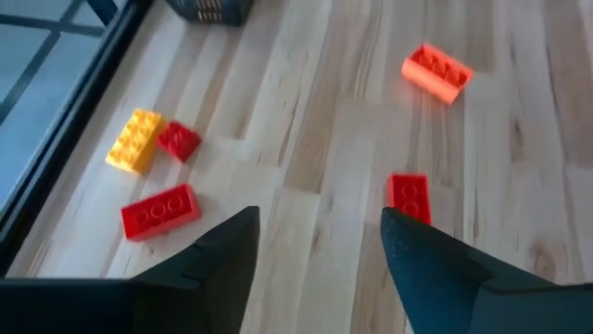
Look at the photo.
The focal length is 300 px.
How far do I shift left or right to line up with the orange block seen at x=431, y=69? Something like 13.0 centimeters to the right.
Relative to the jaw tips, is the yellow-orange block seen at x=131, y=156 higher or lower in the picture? The yellow-orange block seen at x=131, y=156 is higher in the picture.
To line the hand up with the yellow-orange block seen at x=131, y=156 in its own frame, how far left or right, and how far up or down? Move the gripper 17.9 centimeters to the left and 3.4 centimeters down.
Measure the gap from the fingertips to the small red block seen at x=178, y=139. 24.1 centimeters away.
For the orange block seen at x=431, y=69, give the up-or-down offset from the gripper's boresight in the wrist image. Should be 4.8 centimeters up.
